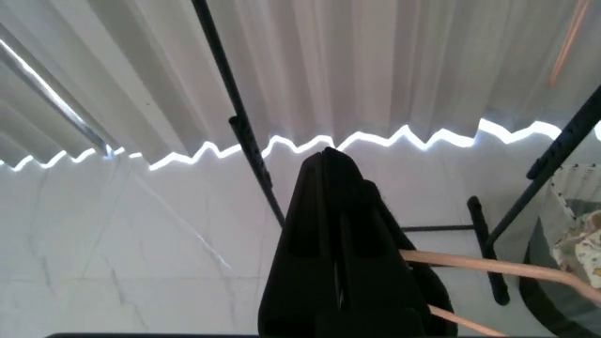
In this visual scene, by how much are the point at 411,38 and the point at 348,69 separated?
0.24 metres

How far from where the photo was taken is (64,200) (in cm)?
149.3

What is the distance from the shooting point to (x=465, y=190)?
1279 mm

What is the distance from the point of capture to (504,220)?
3.093 ft

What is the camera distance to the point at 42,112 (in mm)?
1384

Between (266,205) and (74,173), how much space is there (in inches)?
41.54

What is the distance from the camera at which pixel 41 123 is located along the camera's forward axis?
144.1 cm

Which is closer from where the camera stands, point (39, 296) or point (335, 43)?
point (335, 43)

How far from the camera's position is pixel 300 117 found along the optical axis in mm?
1340

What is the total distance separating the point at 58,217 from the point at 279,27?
4.476ft

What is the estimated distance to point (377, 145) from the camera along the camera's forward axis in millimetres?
1445

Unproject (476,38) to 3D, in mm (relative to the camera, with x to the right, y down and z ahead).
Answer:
(593, -447, 1020)

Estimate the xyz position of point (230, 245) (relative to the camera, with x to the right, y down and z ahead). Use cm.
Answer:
(-28.8, 31.1, 126.9)

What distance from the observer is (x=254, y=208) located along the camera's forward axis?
1.34 metres

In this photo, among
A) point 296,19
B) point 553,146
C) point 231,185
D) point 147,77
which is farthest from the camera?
point 231,185

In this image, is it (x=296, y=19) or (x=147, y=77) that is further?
(x=147, y=77)

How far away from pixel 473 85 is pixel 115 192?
166.2cm

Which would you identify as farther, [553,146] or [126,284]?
[126,284]

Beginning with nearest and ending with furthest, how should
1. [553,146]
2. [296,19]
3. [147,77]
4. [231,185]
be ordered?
[553,146]
[296,19]
[147,77]
[231,185]

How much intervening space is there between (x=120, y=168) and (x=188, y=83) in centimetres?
68.2

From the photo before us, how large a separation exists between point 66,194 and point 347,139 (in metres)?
1.42

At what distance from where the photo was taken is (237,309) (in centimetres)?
112.2

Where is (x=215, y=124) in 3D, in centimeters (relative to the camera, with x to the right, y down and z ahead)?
(-38.2, -21.0, 138.2)
